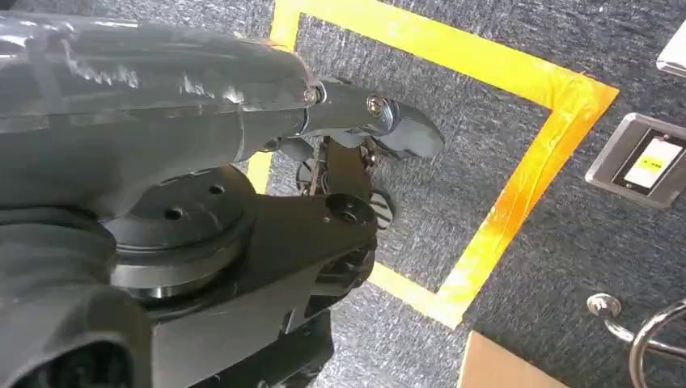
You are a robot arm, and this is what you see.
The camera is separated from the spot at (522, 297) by 62 cm.
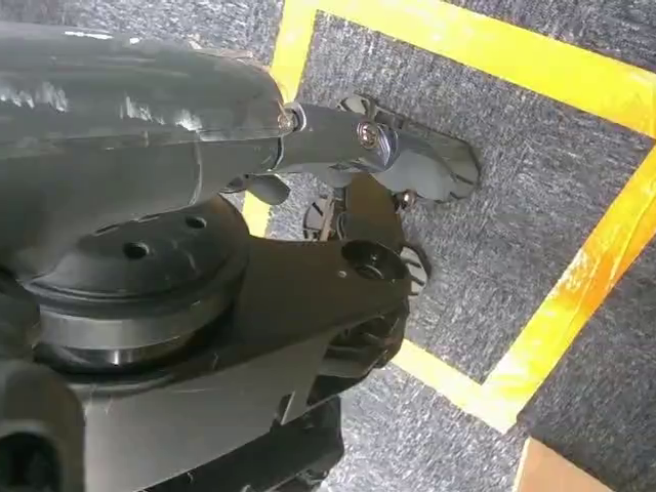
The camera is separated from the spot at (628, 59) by 45 cm.
